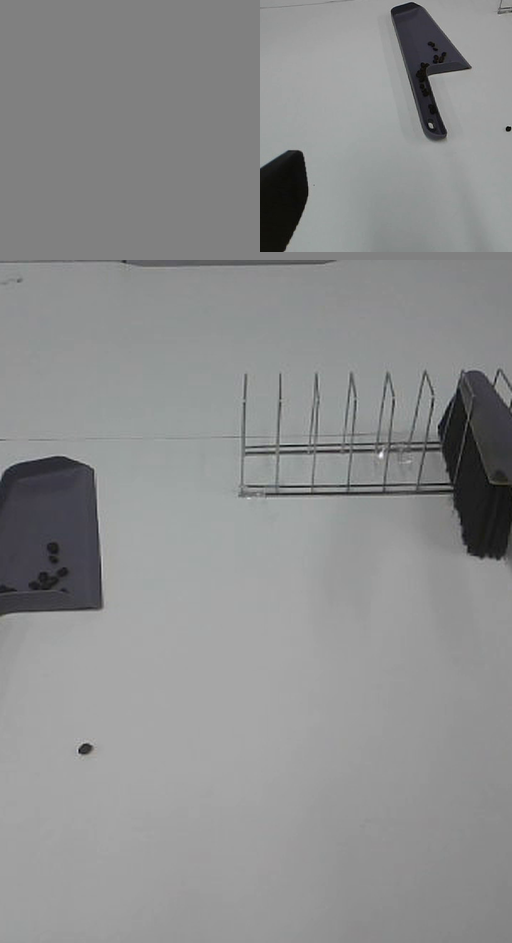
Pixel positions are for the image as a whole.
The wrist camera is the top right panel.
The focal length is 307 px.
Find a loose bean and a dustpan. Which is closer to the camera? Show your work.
Loose bean: at (508, 129), depth ≈ 44.0 cm
Dustpan: at (412, 24), depth ≈ 59.5 cm
Compare the depths: 44.0 < 59.5
Closer: loose bean
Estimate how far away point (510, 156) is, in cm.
41.6
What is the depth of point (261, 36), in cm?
56.1
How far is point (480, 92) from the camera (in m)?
0.490
